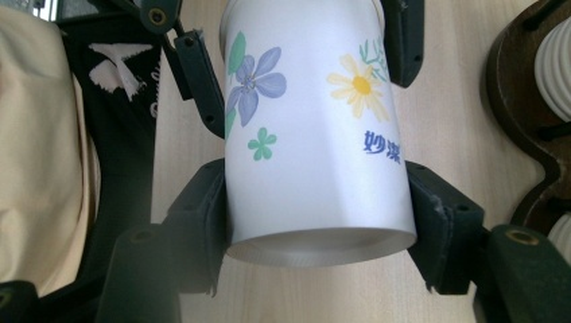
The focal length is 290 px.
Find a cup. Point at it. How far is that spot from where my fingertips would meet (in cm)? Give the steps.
Where the fingertips would meet: at (308, 178), depth ≈ 11.2 cm
Cup: at (310, 150), depth ≈ 6.3 cm
Forward = object depth − fingertip depth = 6.3 − 11.2 = -4.9 cm
Right of the fingertips ≈ -0.3 cm
Down from the fingertips ≈ -0.9 cm
Straight-line distance = √(forward² + right² + down²) = √((-4.9)² + (-0.3)² + (-0.9)²) = 5.0 cm
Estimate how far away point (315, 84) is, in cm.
6.9
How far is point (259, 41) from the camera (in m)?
0.076
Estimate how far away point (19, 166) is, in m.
0.205
